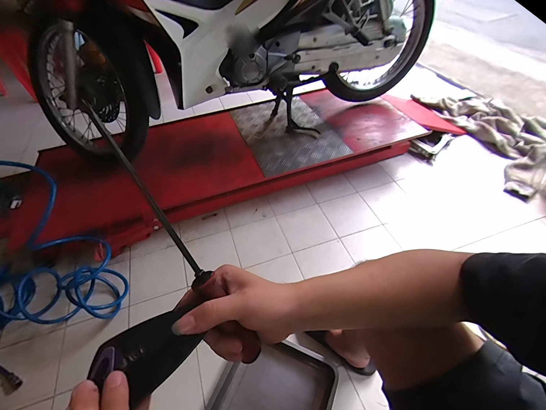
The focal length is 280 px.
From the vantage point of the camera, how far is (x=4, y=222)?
1.015 metres

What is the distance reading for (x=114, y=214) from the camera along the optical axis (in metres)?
1.058

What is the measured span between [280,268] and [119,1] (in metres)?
0.939

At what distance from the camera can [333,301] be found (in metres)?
0.308

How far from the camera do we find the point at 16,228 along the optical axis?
1008 mm

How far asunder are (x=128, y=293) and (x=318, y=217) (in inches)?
29.91

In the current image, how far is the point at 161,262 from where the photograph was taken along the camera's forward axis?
1.037m

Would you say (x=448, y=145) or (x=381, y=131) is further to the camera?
(x=448, y=145)

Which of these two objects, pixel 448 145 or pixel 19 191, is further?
pixel 448 145

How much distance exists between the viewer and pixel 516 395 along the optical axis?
332 millimetres

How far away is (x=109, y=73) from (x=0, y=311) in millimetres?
866

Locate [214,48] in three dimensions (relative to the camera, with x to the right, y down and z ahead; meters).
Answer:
(-0.207, -0.555, 0.979)

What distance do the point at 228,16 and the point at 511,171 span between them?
4.682ft

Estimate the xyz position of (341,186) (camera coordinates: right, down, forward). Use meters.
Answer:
(0.318, -0.088, 1.278)

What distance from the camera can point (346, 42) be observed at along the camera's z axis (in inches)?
41.72

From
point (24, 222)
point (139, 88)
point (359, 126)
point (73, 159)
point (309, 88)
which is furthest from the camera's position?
point (309, 88)

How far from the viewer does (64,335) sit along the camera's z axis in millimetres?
877

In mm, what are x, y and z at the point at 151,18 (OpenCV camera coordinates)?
(-348, -534, 790)

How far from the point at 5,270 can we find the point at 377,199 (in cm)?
144.8

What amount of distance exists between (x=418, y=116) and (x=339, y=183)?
81.2cm

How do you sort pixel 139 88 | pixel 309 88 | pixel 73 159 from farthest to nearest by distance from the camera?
pixel 309 88, pixel 73 159, pixel 139 88

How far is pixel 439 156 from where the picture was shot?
140.8cm
